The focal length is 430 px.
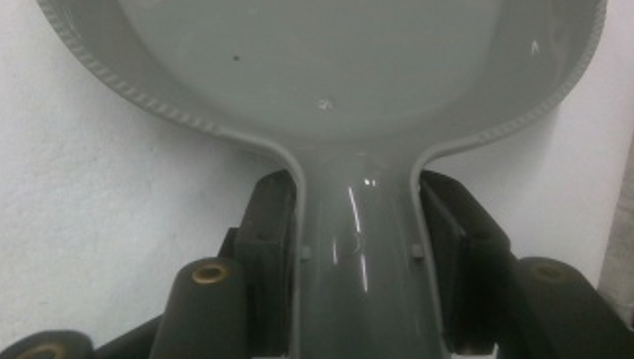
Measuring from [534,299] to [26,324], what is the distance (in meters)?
0.117

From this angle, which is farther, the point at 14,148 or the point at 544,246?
the point at 544,246

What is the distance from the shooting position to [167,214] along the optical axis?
0.125 m

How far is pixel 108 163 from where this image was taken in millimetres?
128

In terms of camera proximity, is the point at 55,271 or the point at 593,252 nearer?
the point at 55,271

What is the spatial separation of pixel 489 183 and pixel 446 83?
0.138 ft

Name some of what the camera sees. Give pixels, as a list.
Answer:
- pan [340, 32]

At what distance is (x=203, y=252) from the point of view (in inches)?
4.59

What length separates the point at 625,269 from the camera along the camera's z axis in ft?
0.980

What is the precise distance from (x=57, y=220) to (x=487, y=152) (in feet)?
0.466

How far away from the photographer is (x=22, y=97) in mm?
129

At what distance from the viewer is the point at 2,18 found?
0.137 m

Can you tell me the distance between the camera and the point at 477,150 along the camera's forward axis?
0.507 ft

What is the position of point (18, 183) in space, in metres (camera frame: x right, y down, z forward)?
(-0.086, 0.001, 0.121)

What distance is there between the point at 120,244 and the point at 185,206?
2.1 centimetres

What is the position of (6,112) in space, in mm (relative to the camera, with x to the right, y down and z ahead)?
(-93, -20, 126)

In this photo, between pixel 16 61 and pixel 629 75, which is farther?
pixel 629 75

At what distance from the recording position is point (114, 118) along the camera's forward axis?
4.68 inches
